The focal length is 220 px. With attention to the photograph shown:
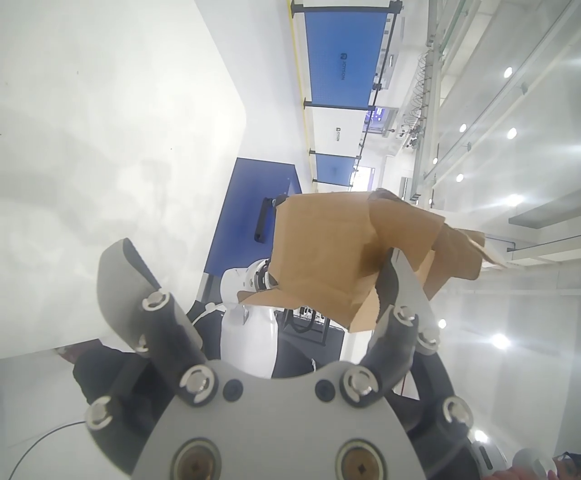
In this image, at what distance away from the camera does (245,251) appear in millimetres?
659

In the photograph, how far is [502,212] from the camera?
434.3cm

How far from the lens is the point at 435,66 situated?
4.44m

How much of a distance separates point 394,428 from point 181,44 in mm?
535

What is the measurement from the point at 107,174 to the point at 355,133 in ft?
14.70

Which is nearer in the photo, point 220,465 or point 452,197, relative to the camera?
point 220,465

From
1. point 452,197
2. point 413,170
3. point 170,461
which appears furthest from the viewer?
point 413,170

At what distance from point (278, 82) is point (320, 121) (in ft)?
5.46

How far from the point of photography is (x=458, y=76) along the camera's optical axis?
4723mm

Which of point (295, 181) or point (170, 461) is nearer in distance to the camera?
point (170, 461)

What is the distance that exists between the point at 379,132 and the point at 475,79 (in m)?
2.22

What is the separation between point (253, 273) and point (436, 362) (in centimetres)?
27.8

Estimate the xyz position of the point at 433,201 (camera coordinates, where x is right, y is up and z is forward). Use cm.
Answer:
(426.3, 109.1, 600.4)

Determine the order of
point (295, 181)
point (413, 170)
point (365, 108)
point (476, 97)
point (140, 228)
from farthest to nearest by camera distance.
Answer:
point (413, 170) → point (476, 97) → point (365, 108) → point (295, 181) → point (140, 228)

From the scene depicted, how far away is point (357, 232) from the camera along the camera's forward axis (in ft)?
0.47

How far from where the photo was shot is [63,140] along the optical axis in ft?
0.76

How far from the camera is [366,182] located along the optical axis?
21.394 feet

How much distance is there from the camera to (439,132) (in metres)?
5.41

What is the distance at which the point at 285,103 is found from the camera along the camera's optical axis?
287.8 cm

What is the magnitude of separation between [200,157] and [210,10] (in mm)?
1541

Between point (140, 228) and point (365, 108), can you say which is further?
point (365, 108)

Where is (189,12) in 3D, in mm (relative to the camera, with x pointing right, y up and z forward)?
(-164, 398, 352)

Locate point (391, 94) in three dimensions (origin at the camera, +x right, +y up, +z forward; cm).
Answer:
(267.4, 353.5, 513.9)
